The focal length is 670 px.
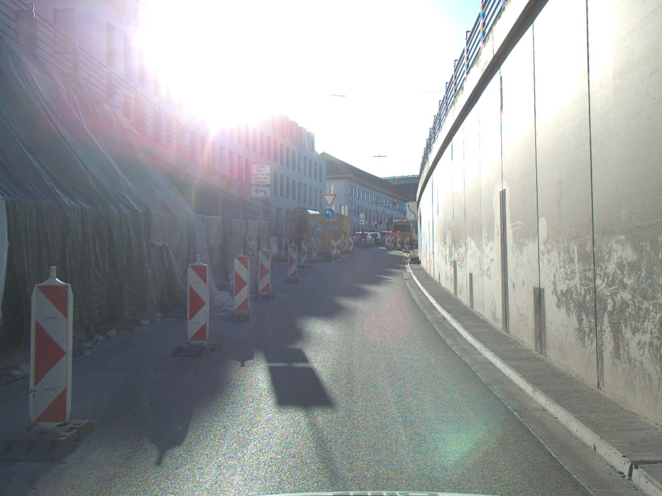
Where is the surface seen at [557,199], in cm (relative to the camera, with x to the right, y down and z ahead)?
(269, -55, 788)

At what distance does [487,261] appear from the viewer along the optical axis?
40.1ft

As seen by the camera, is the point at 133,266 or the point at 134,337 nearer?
the point at 134,337

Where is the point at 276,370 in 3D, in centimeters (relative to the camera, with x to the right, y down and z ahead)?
(-65, 141, 807)

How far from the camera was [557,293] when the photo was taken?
25.8 feet

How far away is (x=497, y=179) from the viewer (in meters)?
11.1

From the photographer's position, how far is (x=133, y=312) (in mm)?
11745

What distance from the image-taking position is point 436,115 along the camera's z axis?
882 inches

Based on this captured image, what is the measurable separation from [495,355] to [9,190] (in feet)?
20.9

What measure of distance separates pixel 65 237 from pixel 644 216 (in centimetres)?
704

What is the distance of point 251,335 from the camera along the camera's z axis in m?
10.9

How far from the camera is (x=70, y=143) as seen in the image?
37.8ft

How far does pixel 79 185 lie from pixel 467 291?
27.3 ft

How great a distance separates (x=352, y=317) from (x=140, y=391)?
6.85 meters

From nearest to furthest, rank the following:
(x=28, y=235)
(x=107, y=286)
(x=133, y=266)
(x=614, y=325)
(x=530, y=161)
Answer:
(x=614, y=325) < (x=28, y=235) < (x=530, y=161) < (x=107, y=286) < (x=133, y=266)

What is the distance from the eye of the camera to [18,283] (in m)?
7.97

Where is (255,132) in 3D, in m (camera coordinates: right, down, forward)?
(-8.32, -12.25, 74.19)

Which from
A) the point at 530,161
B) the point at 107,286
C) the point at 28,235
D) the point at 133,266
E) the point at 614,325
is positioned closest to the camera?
the point at 614,325

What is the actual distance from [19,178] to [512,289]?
7075 millimetres

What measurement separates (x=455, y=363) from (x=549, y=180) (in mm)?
2508

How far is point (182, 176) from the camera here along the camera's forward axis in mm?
23488

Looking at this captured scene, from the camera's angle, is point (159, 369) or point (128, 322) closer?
point (159, 369)

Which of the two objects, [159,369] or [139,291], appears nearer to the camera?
[159,369]
